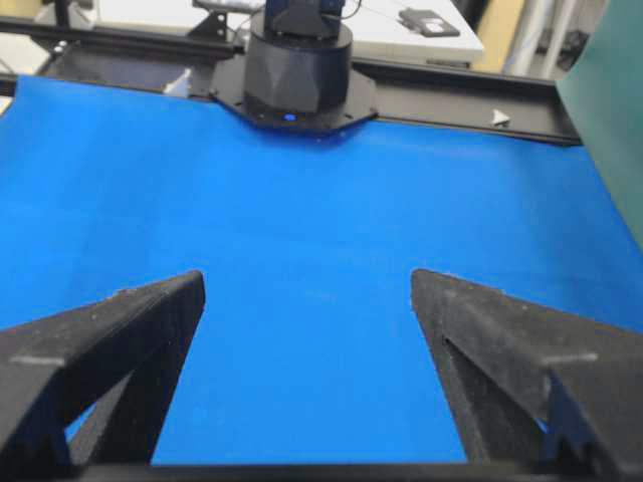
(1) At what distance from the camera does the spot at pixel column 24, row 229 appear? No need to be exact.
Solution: 55 cm
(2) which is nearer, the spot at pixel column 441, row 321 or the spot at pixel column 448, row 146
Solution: the spot at pixel column 441, row 321
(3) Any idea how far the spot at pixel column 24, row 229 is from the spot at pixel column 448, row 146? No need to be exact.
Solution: 46 cm
